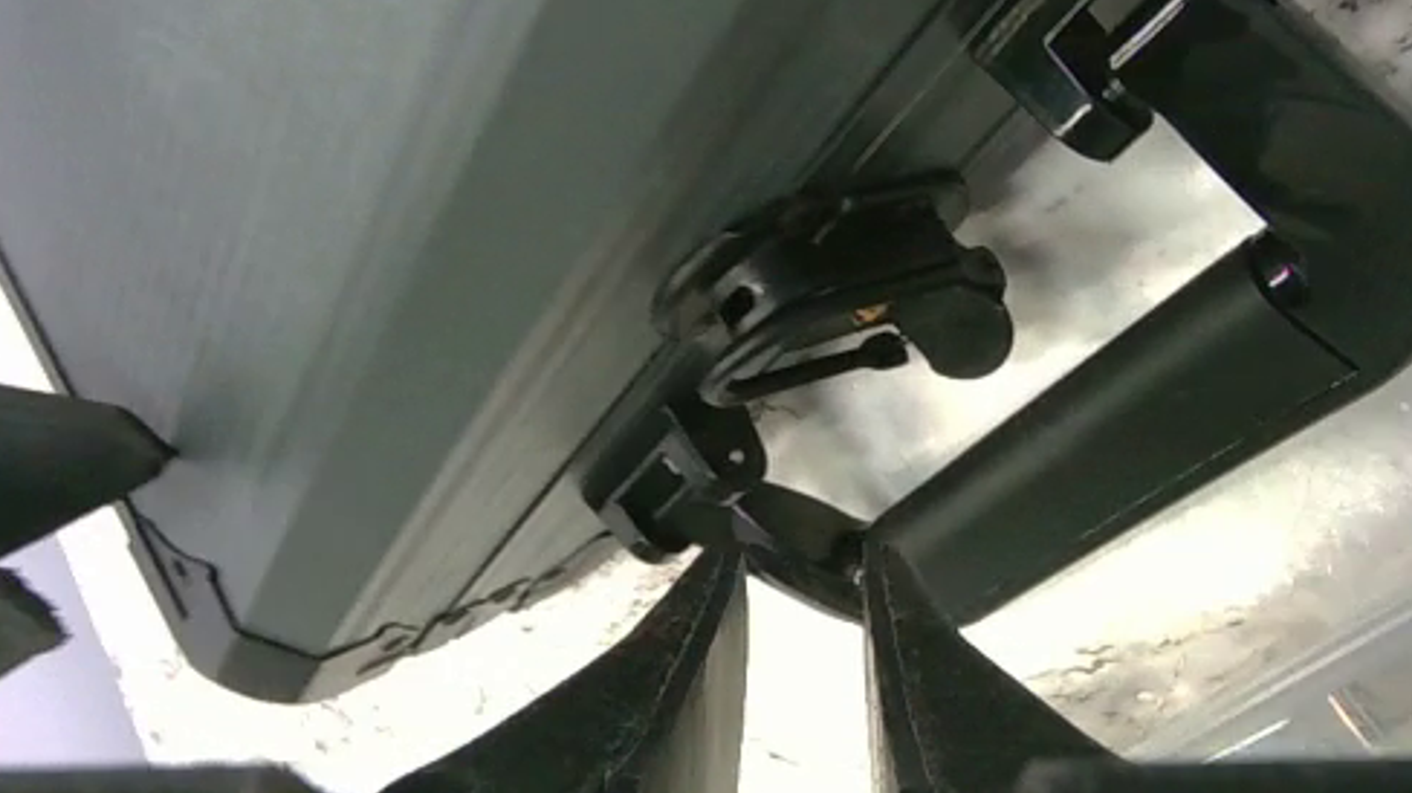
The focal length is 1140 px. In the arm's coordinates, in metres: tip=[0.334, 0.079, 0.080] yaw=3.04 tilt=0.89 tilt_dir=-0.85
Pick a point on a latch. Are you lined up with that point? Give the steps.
Latch: at (820, 293)
Going straight down, the gripper lands at: (997, 477)
Gap right in the image ≈ -0.007 m
Gap up in the image ≈ 0.033 m
Image right, in the arm's axes = (cos(yaw), sin(yaw)) = (cos(3.04), sin(3.04)) = (-0.995, 0.101)
Image up, in the arm's axes = (-sin(yaw), cos(yaw)) = (-0.101, -0.995)
Move = gap right × image right + gap up × image up = -0.007 × (-0.995, 0.101) + 0.033 × (-0.101, -0.995) = (0.004, -0.034) m
Goal = tip + move = (0.334, 0.079) + (0.004, -0.034) = (0.338, 0.045) m
Length of the move = √(0.004² + (-0.034)²) = 0.034 m
Lined up (within 0.02 m)? 0.034 ≥ 0.02, so no
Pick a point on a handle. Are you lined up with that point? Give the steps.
Handle: at (1234, 270)
Going straight down, the gripper lands at: (997, 477)
Gap right in the image ≈ 0.035 m
Gap up in the image ≈ 0.037 m
Image right, in the arm's axes = (cos(yaw), sin(yaw)) = (cos(3.04), sin(3.04)) = (-0.995, 0.101)
Image up, in the arm's axes = (-sin(yaw), cos(yaw)) = (-0.101, -0.995)
Move = gap right × image right + gap up × image up = 0.035 × (-0.995, 0.101) + 0.037 × (-0.101, -0.995) = (-0.039, -0.033) m
Goal = tip + move = (0.334, 0.079) + (-0.039, -0.033) = (0.295, 0.046) m
Length of the move = √((-0.039)² + (-0.033)²) = 0.051 m
Lined up (within 0.02 m)? 0.051 ≥ 0.02, so no
